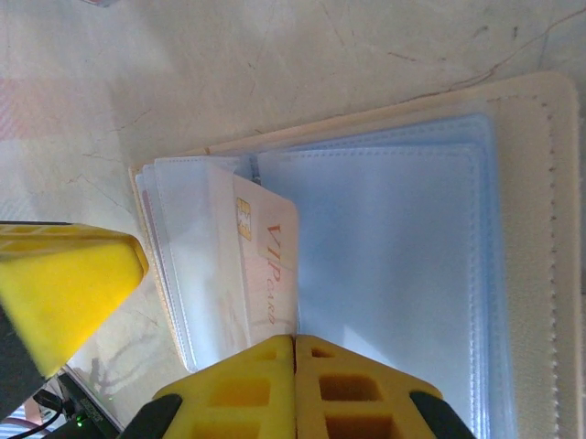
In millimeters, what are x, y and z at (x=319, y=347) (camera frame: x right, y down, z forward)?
(7, 29, 83)

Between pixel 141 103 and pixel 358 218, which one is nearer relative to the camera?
pixel 358 218

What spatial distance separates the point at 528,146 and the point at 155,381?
24.5cm

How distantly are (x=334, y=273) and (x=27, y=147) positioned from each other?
292 mm

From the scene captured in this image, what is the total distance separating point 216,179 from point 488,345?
0.297 ft

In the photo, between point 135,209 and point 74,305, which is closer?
point 74,305

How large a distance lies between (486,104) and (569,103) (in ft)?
0.042

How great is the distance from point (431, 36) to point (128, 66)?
0.128 metres

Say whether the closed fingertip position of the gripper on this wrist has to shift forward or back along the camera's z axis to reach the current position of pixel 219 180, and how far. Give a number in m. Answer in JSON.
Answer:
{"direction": "forward", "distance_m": 0.026}

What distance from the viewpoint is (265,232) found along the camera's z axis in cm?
10.4

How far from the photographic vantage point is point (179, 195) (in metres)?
0.145

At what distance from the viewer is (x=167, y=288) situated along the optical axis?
17.7cm

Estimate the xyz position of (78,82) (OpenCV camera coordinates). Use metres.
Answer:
(-0.111, -0.073, 0.188)

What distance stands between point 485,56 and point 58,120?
0.788ft

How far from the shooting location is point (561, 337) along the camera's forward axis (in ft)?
0.231

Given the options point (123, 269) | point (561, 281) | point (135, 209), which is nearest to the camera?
point (561, 281)

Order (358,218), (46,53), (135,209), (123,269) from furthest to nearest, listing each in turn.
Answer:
(46,53) > (135,209) > (123,269) > (358,218)

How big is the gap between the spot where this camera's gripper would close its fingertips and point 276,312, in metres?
0.016

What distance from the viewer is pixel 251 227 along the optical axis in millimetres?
108

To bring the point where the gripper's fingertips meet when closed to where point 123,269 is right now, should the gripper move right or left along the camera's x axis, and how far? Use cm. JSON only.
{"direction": "left", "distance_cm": 5.4}

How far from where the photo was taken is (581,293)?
6.7cm

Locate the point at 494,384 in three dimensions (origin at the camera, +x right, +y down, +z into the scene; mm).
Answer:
(47, 37, 81)

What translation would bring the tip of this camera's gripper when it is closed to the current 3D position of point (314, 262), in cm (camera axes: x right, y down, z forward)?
(0.6, -2.3, 1.4)

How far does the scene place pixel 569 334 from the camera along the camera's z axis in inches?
2.73

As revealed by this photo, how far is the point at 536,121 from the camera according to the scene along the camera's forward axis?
65 millimetres

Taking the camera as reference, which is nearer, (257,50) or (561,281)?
(561,281)

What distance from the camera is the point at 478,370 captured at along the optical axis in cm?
8.2
